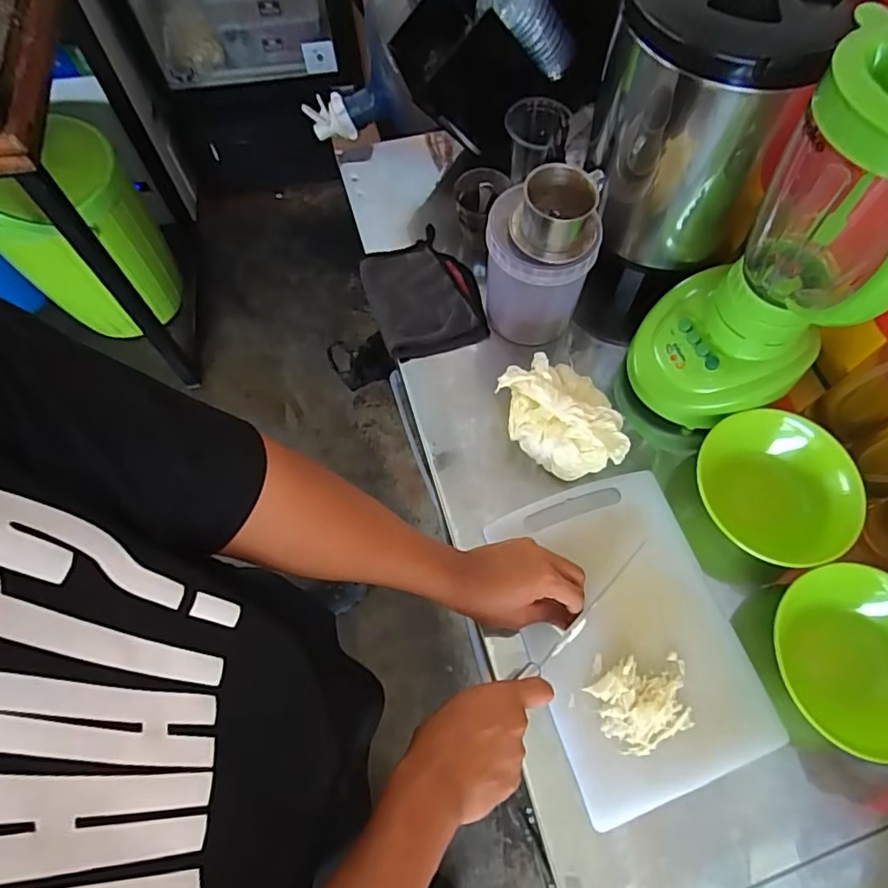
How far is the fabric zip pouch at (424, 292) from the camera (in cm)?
72.6
